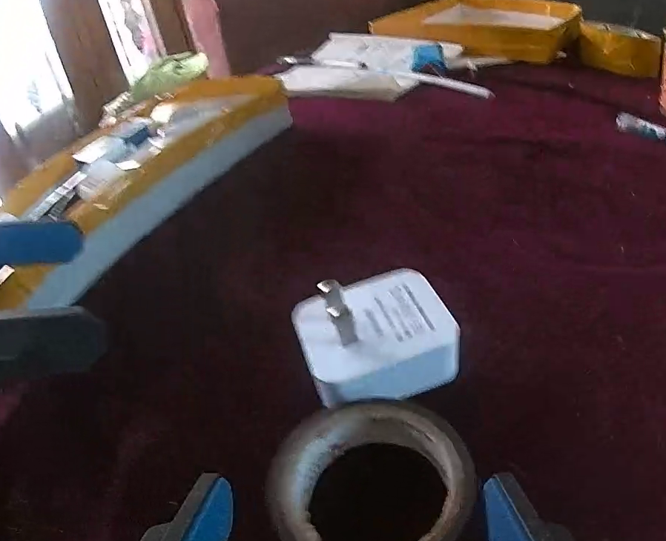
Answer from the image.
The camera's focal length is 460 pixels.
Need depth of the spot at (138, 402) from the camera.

The camera sees the spot at (138, 402) at a depth of 17.4 cm.

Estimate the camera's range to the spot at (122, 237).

The z-distance from the camera to the spot at (122, 237) is 26.8 cm.

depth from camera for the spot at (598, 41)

The depth at the spot at (598, 41) is 42.7 cm.

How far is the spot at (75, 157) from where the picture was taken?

The spot at (75, 157) lies at roughly 36.2 cm from the camera.

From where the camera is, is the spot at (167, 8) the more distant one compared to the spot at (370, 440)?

yes

